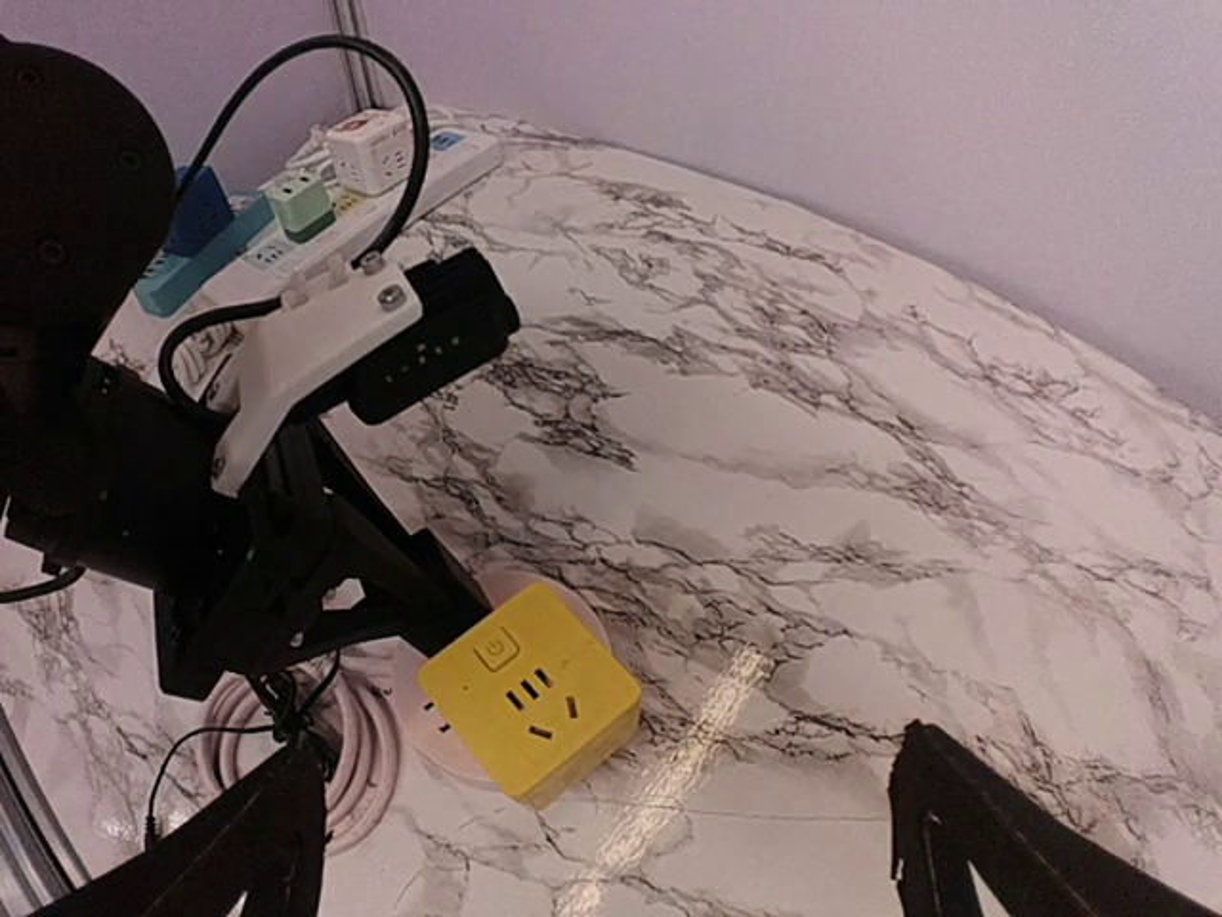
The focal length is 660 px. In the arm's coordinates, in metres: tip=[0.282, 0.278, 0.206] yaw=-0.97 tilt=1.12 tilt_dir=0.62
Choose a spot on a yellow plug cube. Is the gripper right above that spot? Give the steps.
Yellow plug cube: pixel (537, 698)
Where the gripper would land: (616, 857)
Gap right in the image ≈ -0.025 m
Gap up in the image ≈ 0.049 m
Image right, in the arm's axes = (cos(yaw), sin(yaw)) = (cos(-0.97), sin(-0.97)) = (0.565, -0.825)
Image up, in the arm's axes = (-sin(yaw), cos(yaw)) = (0.825, 0.565)
Move = gap right × image right + gap up × image up = -0.025 × (0.565, -0.825) + 0.049 × (0.825, 0.565) = (0.026, 0.048) m
Target = tip + move = (0.282, 0.278) + (0.026, 0.048) = (0.308, 0.326) m
Distance to move = √(0.026² + 0.048²) = 0.055 m
Lined up (within 0.02 m)? 0.055 ≥ 0.02, so no
